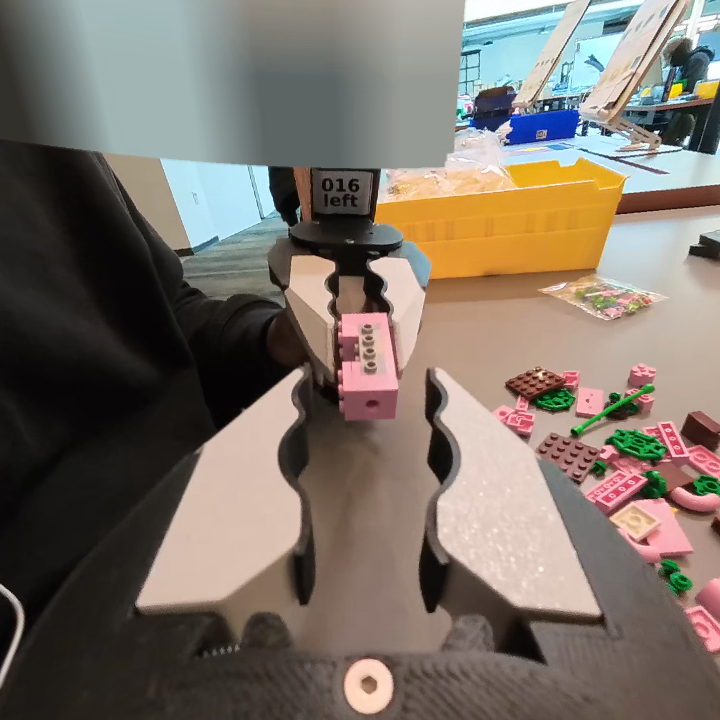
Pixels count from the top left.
Along the camera's viewing axis, point column 155, row 408 is 12 in out.
distance from point column 665, row 538 to point column 246, row 246 is roughly 176 in
The depth at point column 118, row 681 is 2 in.
